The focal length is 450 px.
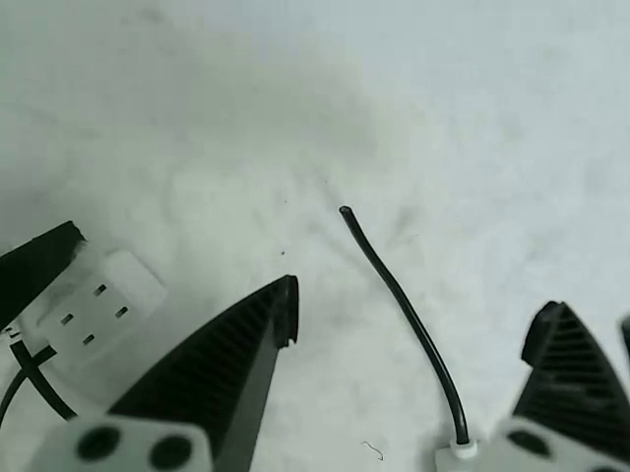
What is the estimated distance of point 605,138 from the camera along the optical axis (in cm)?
17.6

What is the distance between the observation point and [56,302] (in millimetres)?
218

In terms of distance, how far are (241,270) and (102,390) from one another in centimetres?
10.3

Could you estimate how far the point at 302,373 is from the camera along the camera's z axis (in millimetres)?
219

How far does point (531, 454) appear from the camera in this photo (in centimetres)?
7.1

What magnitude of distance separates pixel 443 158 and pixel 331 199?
49mm

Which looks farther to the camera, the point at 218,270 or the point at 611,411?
the point at 218,270

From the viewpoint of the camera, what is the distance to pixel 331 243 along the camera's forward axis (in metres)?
0.20

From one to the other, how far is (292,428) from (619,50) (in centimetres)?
21.8

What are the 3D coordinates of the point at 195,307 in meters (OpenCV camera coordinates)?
(-0.054, 0.037, 0.214)

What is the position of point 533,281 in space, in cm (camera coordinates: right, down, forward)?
(9.7, 2.3, 19.5)

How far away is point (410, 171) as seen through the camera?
0.19m

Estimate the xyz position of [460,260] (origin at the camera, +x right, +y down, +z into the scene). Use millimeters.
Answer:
(66, 13, 196)

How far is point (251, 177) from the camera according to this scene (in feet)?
0.63

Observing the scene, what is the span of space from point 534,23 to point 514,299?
112 mm

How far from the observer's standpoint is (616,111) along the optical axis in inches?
6.78

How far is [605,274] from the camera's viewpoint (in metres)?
0.19

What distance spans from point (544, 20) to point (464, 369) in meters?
0.15

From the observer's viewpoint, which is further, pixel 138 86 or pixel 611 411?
pixel 138 86
